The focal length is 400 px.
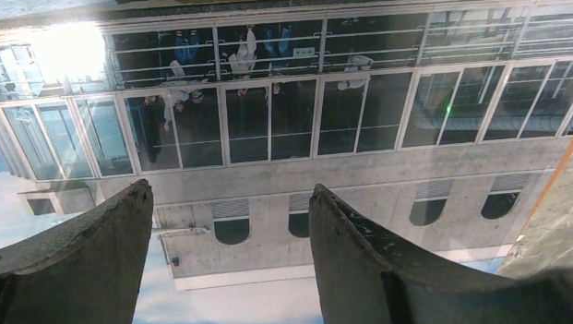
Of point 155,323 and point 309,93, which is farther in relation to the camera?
point 155,323

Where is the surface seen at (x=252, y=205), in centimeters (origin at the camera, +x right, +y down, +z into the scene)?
(-1.6, 1.9, 17.9)

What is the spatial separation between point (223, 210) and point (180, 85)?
0.065m

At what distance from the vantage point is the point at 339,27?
0.433 feet

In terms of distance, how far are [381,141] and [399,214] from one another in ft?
0.162

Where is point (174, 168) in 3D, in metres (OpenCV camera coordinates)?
(-0.045, 0.003, 0.157)

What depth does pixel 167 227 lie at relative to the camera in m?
0.178

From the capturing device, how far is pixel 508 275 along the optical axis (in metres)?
0.269

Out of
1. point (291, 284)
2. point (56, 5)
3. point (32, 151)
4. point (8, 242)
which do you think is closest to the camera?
point (56, 5)

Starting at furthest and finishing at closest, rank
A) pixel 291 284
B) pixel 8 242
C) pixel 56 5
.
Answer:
pixel 291 284
pixel 8 242
pixel 56 5

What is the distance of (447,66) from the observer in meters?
0.151

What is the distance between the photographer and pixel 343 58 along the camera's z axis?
0.459 ft

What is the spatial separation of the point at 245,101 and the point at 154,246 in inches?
3.48

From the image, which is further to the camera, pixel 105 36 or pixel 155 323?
pixel 155 323

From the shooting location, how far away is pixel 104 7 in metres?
0.113

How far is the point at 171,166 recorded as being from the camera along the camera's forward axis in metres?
0.156

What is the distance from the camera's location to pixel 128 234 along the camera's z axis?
0.372 feet

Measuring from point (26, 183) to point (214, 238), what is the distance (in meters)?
0.084

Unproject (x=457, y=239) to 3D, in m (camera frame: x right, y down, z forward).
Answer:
(0.089, 0.041, 0.222)

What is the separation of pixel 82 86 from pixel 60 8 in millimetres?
26

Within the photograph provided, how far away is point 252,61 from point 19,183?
10.4 cm

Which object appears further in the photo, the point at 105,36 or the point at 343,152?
the point at 343,152

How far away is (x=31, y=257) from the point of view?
7.3 cm
